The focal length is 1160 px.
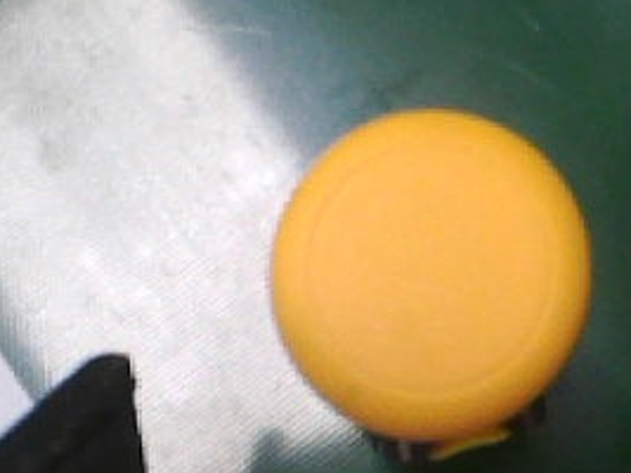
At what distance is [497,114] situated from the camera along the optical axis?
0.212m

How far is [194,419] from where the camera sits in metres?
0.208

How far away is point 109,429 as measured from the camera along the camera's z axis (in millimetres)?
104

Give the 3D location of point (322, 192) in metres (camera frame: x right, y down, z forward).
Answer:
(0.001, -0.006, 0.149)

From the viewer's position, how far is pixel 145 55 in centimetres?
22.1

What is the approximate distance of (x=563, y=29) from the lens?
0.214m

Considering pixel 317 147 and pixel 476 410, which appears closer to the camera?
pixel 476 410

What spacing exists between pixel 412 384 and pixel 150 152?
9.3 cm

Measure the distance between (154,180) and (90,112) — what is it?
18 millimetres

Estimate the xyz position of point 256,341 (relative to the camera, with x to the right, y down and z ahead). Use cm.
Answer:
(-1.0, 1.8, 21.0)

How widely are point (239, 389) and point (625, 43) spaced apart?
0.094m

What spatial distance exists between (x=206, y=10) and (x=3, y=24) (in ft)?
0.125

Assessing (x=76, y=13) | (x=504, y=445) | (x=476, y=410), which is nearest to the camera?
(x=476, y=410)

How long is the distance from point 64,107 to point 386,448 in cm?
8.5

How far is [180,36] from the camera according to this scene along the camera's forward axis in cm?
22.1

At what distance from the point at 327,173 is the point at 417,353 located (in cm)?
2.6

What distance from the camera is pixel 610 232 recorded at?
0.207 meters

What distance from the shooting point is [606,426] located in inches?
7.93

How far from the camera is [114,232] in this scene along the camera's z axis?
0.215 meters

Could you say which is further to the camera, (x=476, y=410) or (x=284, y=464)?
(x=284, y=464)

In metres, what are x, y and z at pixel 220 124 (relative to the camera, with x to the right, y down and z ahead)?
(-0.017, -0.021, 0.217)

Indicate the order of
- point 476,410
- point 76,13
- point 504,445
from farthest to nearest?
point 76,13
point 504,445
point 476,410

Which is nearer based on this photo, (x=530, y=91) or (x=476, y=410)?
(x=476, y=410)
